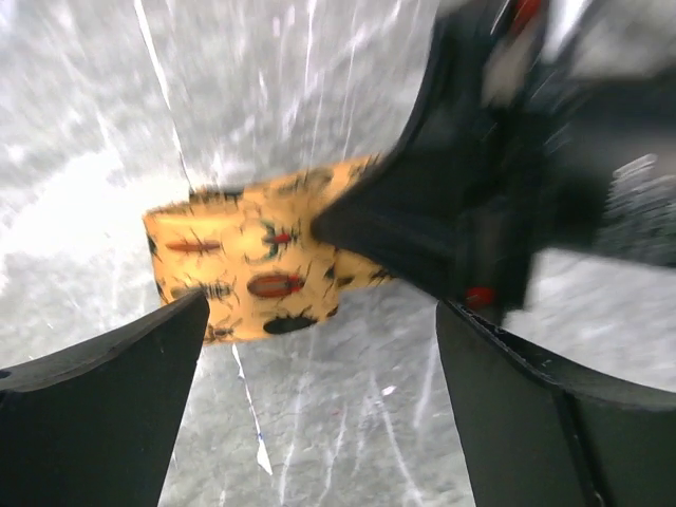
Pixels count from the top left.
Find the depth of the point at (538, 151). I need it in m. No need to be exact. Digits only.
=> 0.10
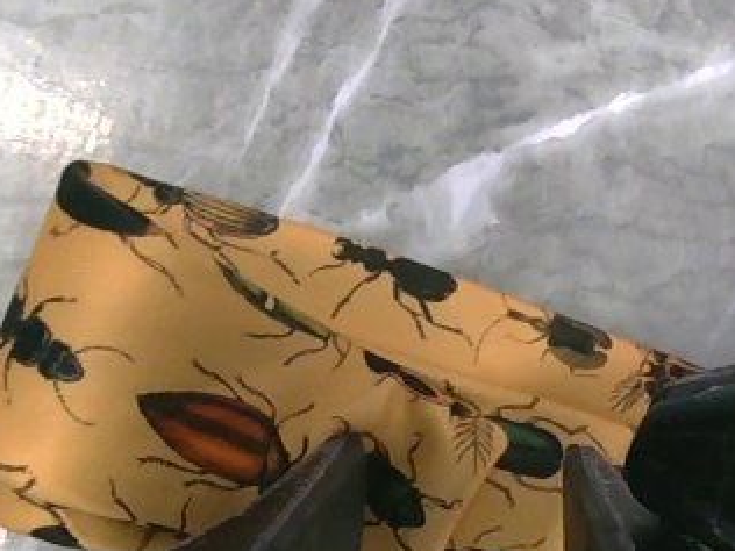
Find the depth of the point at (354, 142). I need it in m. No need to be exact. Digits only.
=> 0.16
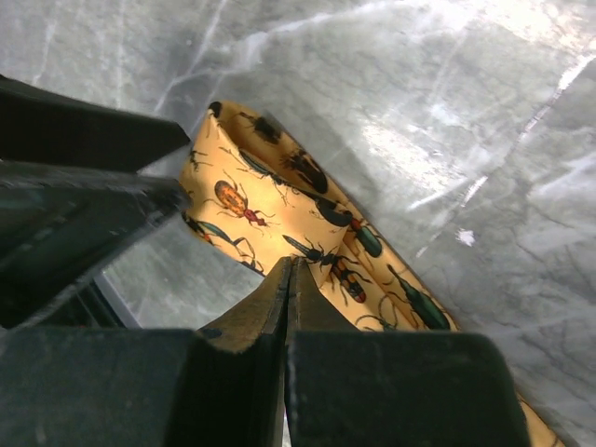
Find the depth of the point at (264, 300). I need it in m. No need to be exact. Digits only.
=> 0.10
